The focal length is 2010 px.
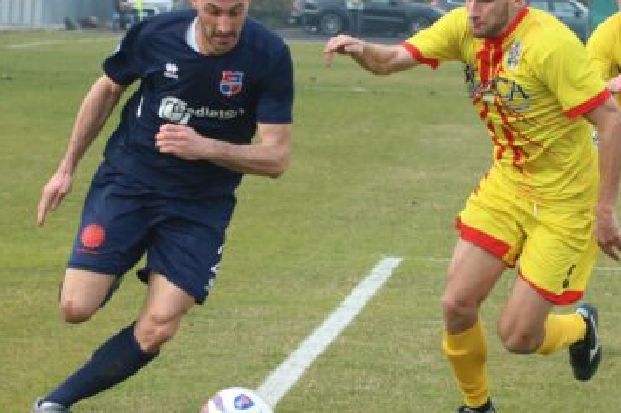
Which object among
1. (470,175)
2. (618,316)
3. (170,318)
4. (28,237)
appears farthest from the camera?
(470,175)

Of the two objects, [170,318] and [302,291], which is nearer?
[170,318]

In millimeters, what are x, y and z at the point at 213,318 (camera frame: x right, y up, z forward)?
(-499, -575, 10338)

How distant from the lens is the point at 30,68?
34.1 metres

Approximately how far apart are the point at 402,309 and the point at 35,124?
12340 millimetres

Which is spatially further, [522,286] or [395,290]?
[395,290]

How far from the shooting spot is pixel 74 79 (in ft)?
103

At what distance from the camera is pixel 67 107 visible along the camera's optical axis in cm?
2542

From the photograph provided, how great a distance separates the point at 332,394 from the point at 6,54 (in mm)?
31772

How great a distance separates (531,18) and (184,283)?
1.64 m

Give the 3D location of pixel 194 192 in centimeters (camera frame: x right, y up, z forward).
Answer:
(-43, 5, 744)

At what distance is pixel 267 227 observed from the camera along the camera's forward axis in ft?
47.6

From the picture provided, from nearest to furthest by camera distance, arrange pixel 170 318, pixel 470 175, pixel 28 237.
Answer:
pixel 170 318, pixel 28 237, pixel 470 175

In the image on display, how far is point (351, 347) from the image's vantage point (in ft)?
31.3

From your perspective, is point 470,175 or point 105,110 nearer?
point 105,110

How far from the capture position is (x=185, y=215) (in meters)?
7.40

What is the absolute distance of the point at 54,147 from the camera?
20.1 meters

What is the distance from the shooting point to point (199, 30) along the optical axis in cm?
724

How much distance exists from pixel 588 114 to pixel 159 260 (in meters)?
1.69

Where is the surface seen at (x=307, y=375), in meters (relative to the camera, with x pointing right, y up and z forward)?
(-0.01, -0.74, 8.76)

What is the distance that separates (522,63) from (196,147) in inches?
52.9

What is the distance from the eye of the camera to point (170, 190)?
741 cm

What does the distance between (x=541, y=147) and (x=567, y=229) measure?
331 millimetres
